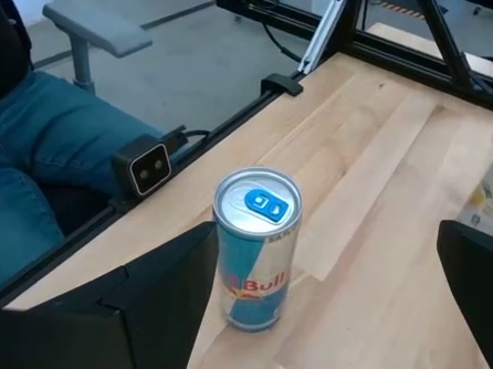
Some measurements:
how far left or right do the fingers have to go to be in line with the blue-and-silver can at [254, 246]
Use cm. 3.6cm to the left or so.
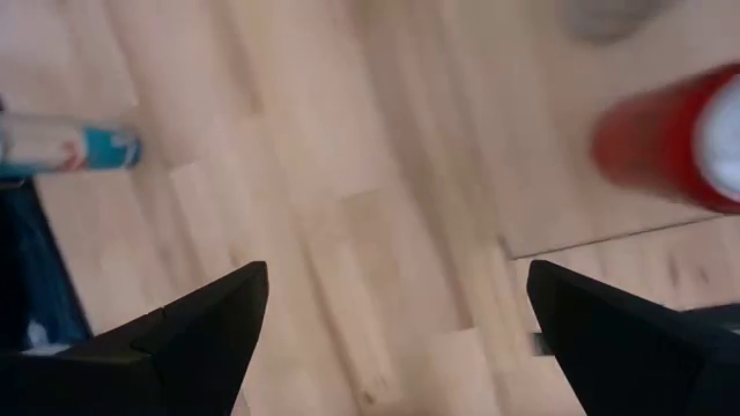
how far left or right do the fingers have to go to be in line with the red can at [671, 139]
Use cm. 11.9cm to the right or so.
